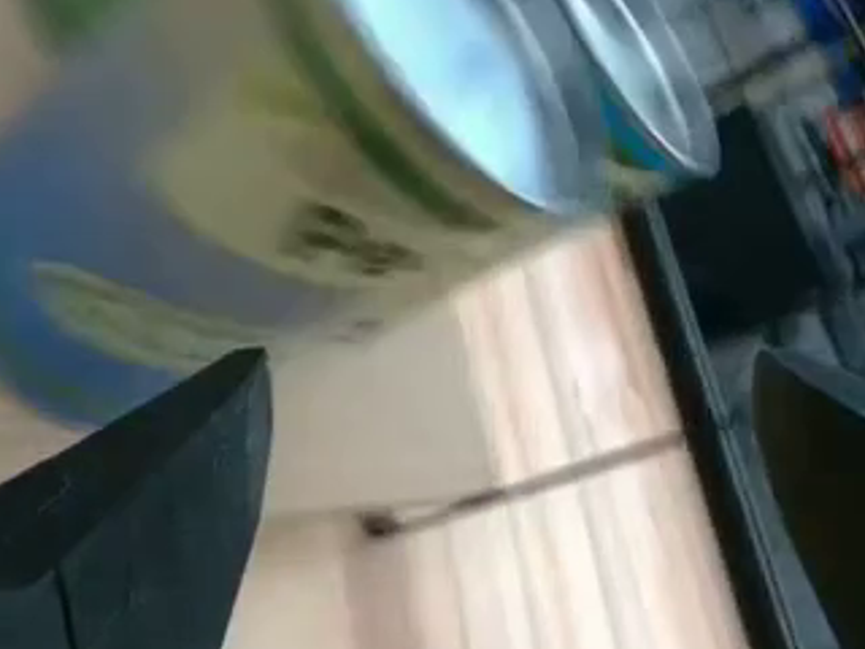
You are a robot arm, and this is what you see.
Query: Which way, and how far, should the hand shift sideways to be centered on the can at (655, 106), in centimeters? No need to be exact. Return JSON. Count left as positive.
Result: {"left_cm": -3}
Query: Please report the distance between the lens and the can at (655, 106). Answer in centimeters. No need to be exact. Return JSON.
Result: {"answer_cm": 18}
